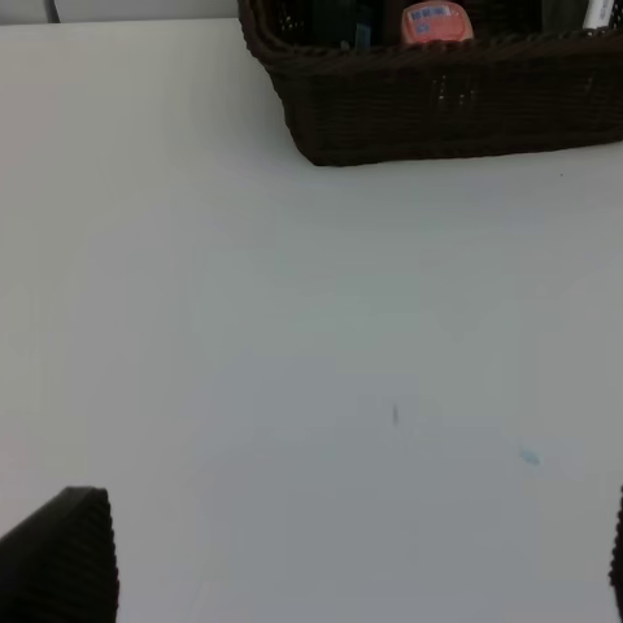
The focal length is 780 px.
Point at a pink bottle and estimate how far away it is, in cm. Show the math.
Position in the image: (438, 24)
Edges: (402, 24), (469, 19)
Size in pixels = √((469 − 402)² + (24 − 19)²) = 67 px
True size ≈ 3.3 cm
Distance from the camera = focal length × true size / size in pixels = 780 × 3.3 / 67 = 38.4 cm
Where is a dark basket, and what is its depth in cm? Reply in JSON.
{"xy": [465, 103], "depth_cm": 35.1}
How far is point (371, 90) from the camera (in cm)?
33.6
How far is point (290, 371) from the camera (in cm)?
31.1
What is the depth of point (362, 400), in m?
0.30
